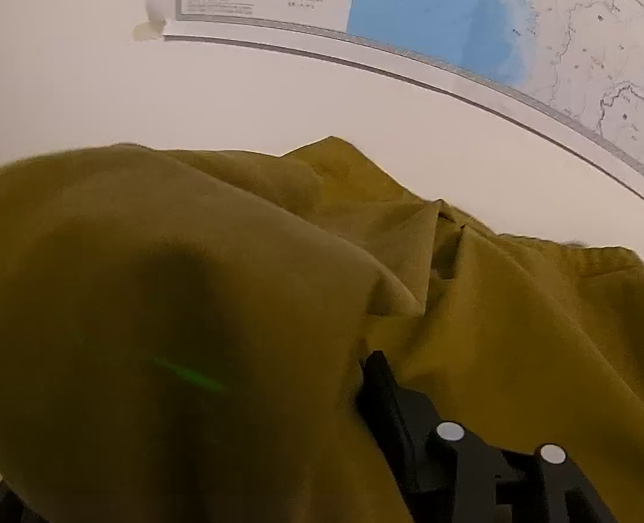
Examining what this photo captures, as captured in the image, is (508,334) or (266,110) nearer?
(508,334)

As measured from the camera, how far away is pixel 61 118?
10.40 inches

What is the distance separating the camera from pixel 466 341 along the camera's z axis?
0.157 meters

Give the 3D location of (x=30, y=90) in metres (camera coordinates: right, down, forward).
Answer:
(-0.288, -0.180, 0.251)

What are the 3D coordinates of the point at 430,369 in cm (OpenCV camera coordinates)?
(4.6, 4.4, 14.4)

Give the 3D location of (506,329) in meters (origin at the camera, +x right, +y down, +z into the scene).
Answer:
(0.093, 0.033, 0.164)

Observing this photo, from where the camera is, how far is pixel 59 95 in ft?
0.820

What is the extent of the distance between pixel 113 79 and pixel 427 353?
0.957 ft

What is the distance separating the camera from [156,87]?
0.229m

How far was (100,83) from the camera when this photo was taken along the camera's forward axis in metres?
0.235

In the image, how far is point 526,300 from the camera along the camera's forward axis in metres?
0.171

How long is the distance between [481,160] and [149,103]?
23.8cm

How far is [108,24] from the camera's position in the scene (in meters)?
0.201

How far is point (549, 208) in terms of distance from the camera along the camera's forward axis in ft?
0.672

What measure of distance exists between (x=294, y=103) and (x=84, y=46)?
19.3 cm

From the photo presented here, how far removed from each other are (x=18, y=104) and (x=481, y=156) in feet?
1.445

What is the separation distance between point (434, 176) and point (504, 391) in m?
0.134

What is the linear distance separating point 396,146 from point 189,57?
0.495 ft

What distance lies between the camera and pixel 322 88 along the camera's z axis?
0.205 m
